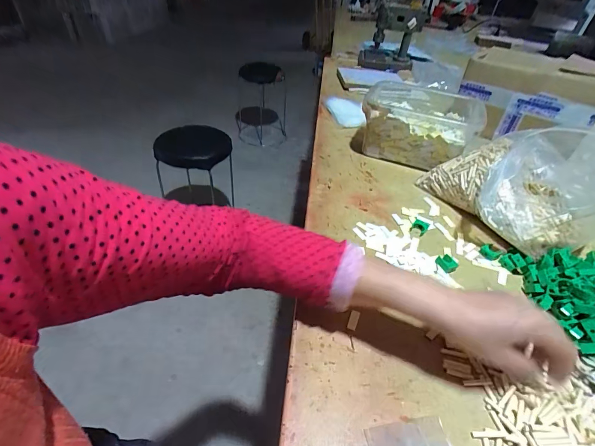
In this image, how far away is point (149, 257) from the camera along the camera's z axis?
239mm

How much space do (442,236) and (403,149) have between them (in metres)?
0.228

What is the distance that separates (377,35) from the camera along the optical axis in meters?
1.208

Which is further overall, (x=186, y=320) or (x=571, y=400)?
(x=186, y=320)

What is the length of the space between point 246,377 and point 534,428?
2.834 ft

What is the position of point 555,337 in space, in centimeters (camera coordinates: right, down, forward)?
(23.6, 10.4, 28.4)

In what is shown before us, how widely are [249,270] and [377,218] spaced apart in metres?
0.290

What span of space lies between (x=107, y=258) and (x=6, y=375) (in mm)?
80

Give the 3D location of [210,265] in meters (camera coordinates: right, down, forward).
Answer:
(-0.084, 0.041, 0.302)

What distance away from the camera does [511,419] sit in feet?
1.030

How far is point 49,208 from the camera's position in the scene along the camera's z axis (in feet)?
0.584

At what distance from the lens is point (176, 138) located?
113.9cm

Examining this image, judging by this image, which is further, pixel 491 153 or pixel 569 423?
pixel 491 153

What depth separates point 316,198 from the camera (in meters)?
0.568

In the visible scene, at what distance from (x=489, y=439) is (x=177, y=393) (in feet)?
2.990

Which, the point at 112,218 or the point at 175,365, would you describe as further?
the point at 175,365

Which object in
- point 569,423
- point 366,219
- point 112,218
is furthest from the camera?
point 366,219

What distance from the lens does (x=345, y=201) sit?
57.4 centimetres

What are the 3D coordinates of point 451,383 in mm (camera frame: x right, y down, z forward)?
(169, 177, 343)

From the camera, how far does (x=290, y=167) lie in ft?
5.892

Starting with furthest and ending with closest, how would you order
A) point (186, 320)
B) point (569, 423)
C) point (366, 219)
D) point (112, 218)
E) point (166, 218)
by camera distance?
point (186, 320) > point (366, 219) > point (569, 423) > point (166, 218) > point (112, 218)

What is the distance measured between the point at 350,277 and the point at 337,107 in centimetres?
63.5

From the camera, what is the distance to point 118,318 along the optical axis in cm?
107.4
